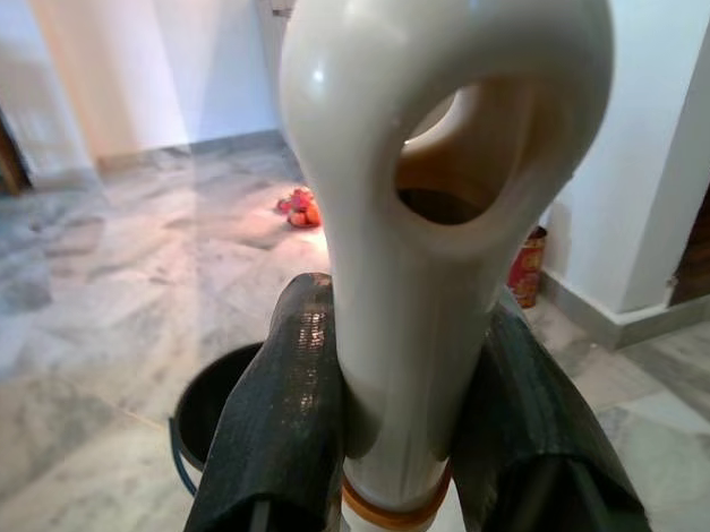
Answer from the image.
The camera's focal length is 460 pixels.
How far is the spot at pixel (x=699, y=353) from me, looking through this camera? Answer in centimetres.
110.4 cm
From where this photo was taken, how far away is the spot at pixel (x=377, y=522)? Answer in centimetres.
8.9 cm
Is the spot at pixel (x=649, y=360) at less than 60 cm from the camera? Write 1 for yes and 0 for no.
0
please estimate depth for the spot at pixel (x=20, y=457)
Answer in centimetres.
100.6 cm
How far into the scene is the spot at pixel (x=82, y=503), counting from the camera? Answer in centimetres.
90.8 cm
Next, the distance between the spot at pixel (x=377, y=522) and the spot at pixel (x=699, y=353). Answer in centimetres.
131.6 cm
